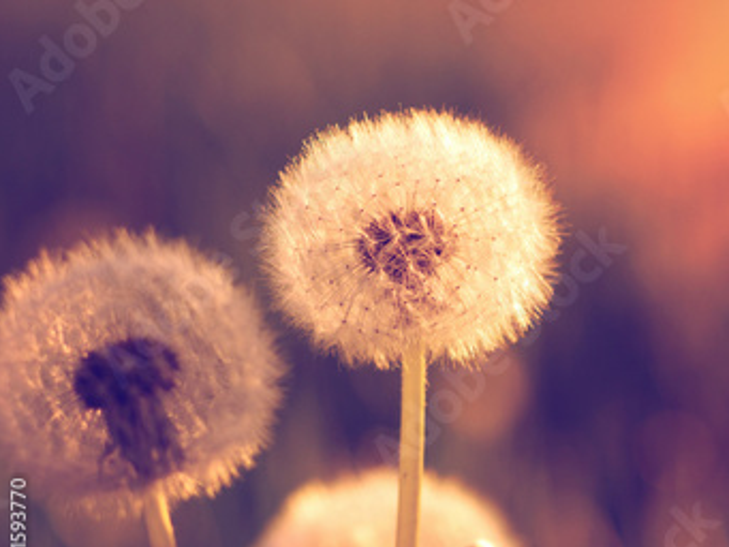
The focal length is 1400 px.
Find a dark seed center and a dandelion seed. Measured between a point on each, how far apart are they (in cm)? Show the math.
Dark seed center: pixel (133, 400), depth ≈ 20.8 cm
Dandelion seed: pixel (411, 238), depth ≈ 21.5 cm
Difference in the image plane ≈ 4.8 cm
Depth difference = 21.5 − 20.8 = 0.7 cm
Total distance = √(difference in the image plane² + depth difference²) = √(4.8² + 0.7²) = 4.9 cm
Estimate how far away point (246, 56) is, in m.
0.281
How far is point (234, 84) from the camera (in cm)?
28.1
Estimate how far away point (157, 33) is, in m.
0.279
